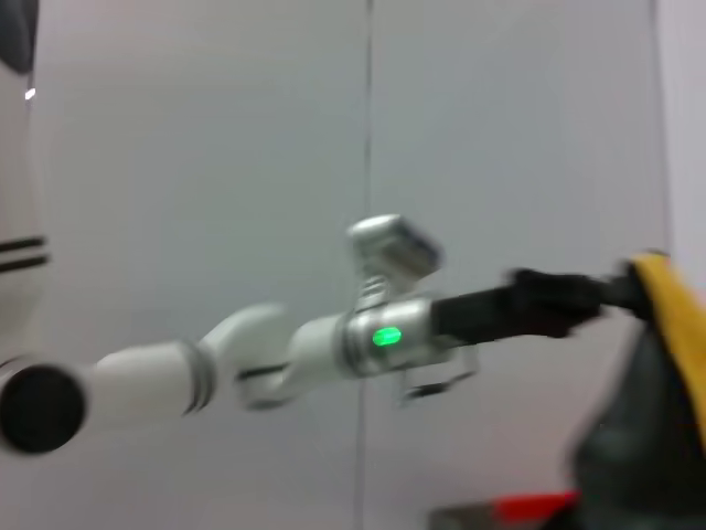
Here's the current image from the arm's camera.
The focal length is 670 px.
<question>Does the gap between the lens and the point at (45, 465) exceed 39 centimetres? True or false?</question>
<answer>true</answer>
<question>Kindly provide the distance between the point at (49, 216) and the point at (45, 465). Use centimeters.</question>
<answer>26.7 centimetres</answer>
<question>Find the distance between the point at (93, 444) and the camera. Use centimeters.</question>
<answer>73.3 centimetres</answer>
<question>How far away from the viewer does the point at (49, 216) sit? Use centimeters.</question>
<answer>74.2 centimetres</answer>
